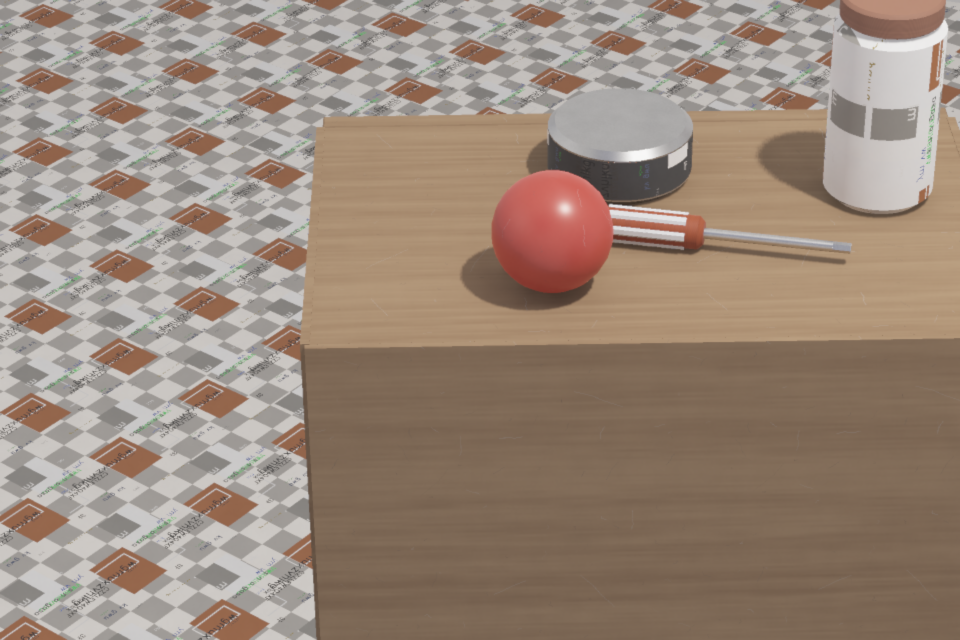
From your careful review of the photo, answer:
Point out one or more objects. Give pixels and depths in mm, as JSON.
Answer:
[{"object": "ball", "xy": [552, 231], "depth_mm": 1412}, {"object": "can", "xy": [622, 143], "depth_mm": 1523}]

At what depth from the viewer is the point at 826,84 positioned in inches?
183.87

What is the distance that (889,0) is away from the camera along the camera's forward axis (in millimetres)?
1467

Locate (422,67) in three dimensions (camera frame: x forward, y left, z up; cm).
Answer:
(473.9, 10.3, 45.2)

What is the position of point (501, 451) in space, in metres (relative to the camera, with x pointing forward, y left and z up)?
(1.451, -0.012, -0.072)

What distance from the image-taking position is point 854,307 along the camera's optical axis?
4.726 ft

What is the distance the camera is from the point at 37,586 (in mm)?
3514

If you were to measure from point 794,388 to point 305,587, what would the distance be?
2.138m

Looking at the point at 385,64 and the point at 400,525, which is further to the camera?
the point at 385,64

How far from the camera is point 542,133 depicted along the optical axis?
5.269 feet

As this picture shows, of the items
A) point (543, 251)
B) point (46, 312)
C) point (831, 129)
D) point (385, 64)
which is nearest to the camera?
point (543, 251)

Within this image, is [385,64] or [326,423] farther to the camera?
[385,64]

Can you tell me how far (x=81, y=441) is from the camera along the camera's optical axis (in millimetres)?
3789

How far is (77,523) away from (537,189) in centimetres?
230.8

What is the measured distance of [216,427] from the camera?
12.516 ft

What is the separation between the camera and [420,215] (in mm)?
1526

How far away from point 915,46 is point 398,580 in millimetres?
415

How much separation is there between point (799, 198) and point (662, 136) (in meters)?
0.088
